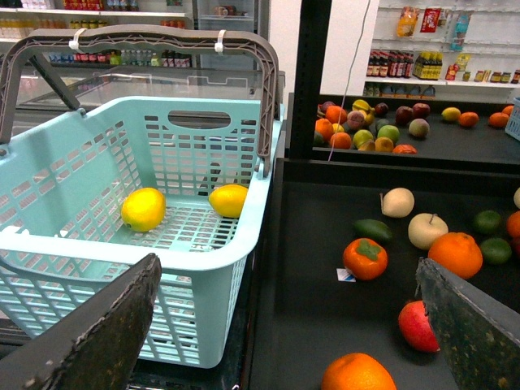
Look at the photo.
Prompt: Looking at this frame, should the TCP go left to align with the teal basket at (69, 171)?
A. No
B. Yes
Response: B

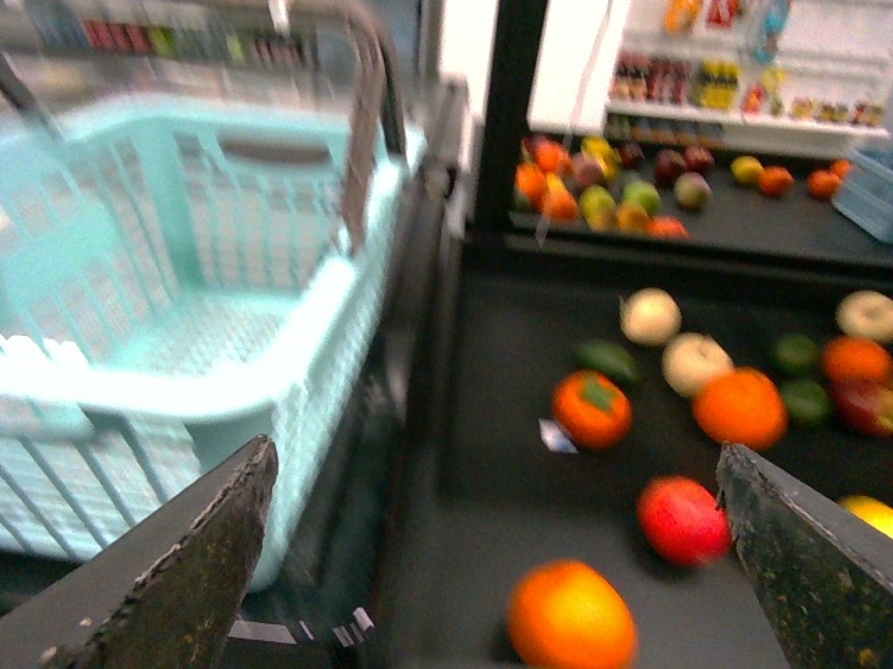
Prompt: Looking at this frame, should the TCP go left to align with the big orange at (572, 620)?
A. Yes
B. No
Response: B

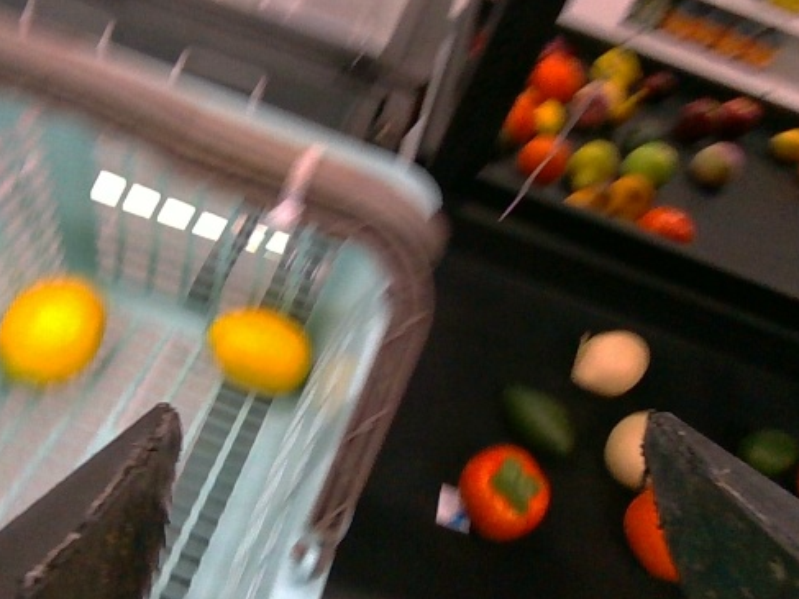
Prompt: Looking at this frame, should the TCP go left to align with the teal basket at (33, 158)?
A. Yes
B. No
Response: A

